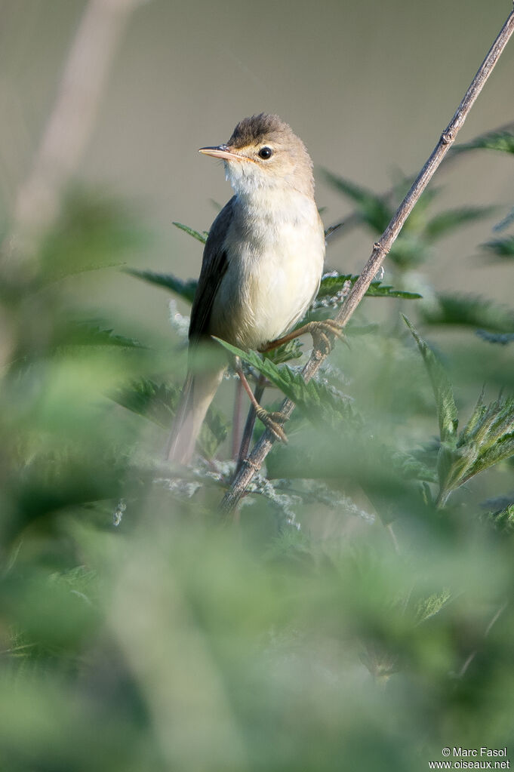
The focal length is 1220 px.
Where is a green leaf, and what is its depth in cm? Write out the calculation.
Location: (297, 388)
Edge pixels: (214, 338), (347, 416)
Size in pixels = sqrt((347 - 214)^2 + (416 - 338)^2) = 154 px
True size ≈ 4.9 cm
Depth = focal length * true size / size in pixels = 1220 * 4.9 / 154 = 38.8 cm
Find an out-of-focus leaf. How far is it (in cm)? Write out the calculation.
Location: (439, 390)
Edge pixels: (402, 314), (454, 442)
Size in pixels = sqrt((454 - 402)^2 + (442 - 314)^2) = 138 px
True size ≈ 4.5 cm
Depth = focal length * true size / size in pixels = 1220 * 4.5 / 138 = 39.8 cm
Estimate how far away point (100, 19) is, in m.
0.420
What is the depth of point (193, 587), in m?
0.333
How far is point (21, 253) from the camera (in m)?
0.371
